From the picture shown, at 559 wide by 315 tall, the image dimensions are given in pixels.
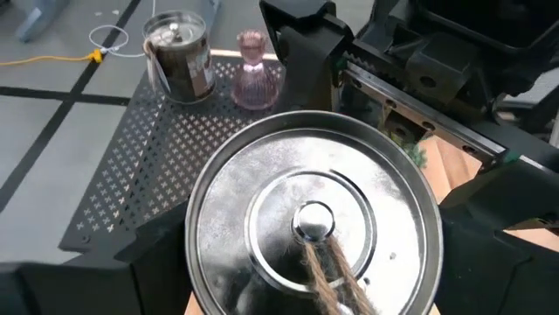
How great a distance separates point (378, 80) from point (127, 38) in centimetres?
238.2

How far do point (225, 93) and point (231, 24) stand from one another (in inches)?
79.78

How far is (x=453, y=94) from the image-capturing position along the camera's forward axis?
0.12 m

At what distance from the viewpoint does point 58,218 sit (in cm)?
128.5

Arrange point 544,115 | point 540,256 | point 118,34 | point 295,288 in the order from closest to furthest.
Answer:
point 540,256, point 295,288, point 544,115, point 118,34

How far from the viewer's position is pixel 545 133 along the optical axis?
1.823ft

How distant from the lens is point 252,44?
342 millimetres

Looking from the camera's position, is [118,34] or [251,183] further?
[118,34]

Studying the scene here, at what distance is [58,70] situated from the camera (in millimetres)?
1808

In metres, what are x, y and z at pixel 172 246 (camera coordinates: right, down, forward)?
(-0.029, 0.023, 0.075)

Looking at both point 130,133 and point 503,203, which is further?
point 130,133

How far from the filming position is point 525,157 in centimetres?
10.0

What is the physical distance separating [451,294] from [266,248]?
5.4cm

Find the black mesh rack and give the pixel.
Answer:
[132,166]

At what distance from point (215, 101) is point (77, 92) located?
1786 millimetres

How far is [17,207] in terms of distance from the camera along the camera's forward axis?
1.30 meters

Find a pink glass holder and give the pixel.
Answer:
(255, 68)

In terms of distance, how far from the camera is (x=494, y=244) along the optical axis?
6.6 centimetres

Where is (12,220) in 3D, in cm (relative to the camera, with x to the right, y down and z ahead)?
(-122.0, 27.2, 126.9)
